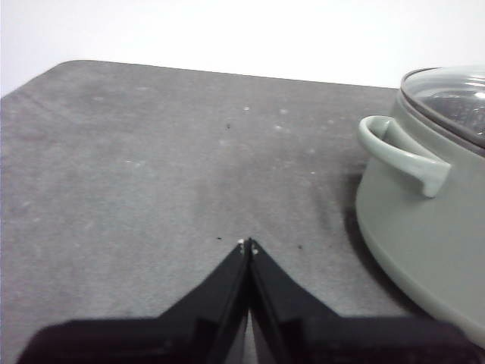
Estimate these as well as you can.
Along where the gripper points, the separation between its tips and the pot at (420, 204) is 4 inches.
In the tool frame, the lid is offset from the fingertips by 7 inches right, 1 inch up and 8 inches forward.
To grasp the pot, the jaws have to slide right.
